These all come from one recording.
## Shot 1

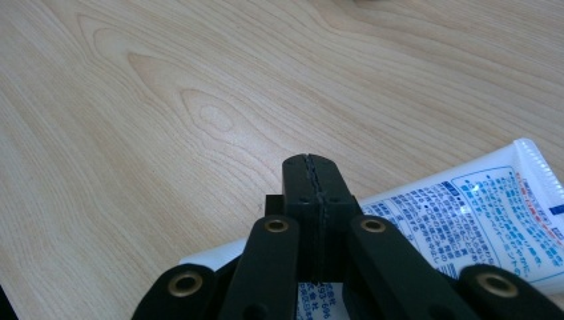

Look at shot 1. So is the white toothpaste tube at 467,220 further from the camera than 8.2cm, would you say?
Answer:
Yes.
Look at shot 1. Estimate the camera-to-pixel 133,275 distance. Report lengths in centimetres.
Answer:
13.2
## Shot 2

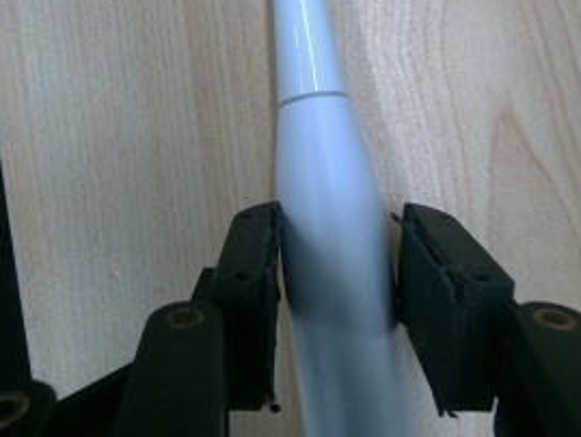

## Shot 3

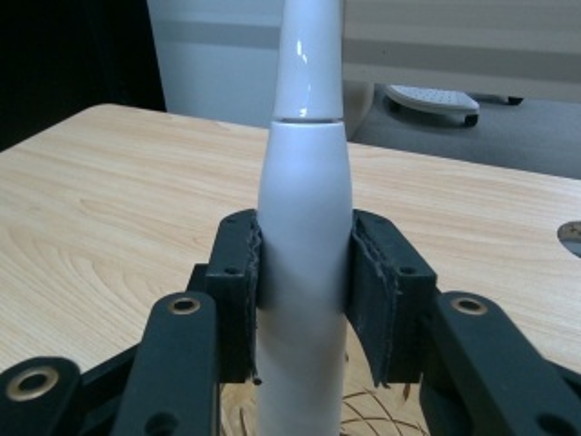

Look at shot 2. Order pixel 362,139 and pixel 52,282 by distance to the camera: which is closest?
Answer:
pixel 362,139
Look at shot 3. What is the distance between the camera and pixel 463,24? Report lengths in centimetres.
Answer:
111.8
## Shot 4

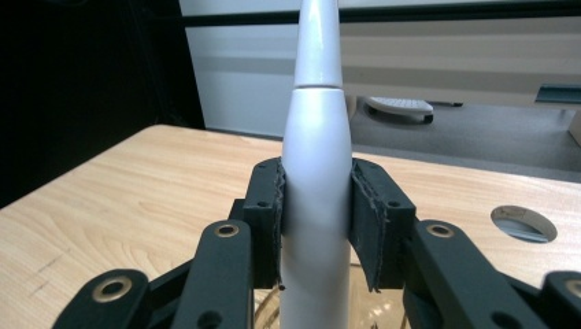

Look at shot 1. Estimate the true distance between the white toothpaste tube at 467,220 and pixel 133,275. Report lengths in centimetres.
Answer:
14.8
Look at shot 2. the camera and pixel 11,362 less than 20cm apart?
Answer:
Yes.
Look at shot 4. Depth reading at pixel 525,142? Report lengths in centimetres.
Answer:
149.0
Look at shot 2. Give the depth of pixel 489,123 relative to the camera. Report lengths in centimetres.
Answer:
11.6
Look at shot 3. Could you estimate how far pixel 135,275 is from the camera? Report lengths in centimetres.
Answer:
26.1
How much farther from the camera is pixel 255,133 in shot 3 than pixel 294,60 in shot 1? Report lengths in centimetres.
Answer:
25.0
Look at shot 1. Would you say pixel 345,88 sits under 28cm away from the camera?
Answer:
Yes.
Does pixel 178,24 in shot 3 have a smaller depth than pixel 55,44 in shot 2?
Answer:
No.
